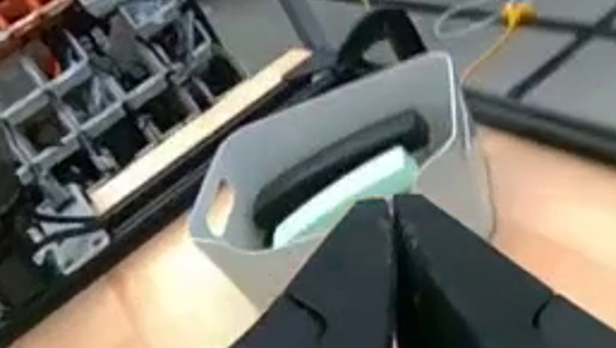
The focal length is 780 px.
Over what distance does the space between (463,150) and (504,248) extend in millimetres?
70

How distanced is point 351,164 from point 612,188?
0.572ft

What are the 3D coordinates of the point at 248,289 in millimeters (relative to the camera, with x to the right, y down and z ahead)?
(-41, 77, 537)

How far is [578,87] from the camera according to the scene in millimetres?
2169

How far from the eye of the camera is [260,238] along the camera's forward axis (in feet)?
1.97

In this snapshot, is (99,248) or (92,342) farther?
(99,248)

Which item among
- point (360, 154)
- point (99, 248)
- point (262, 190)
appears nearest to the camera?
point (360, 154)

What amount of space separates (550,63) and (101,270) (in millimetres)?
1932

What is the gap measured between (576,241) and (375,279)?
412 mm

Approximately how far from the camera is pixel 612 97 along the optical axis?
206.5 centimetres

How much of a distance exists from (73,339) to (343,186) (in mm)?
284

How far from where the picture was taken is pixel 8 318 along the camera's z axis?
70.4cm

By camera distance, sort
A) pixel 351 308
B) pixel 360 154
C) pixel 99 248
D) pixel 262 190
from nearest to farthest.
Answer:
pixel 351 308 → pixel 360 154 → pixel 262 190 → pixel 99 248

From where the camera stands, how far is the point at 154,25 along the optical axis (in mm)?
2364

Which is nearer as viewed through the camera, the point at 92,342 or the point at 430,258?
the point at 430,258

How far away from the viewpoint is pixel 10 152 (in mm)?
2323

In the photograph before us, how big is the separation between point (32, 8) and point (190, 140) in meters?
1.63

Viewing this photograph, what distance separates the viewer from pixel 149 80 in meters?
2.38

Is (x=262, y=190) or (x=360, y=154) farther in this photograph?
(x=262, y=190)

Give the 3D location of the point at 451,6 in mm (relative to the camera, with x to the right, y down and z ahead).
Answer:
(579, -678, 3072)

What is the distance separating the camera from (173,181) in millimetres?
768

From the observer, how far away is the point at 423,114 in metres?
0.56

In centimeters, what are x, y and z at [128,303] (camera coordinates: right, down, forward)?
(-15.0, 10.7, 66.1)
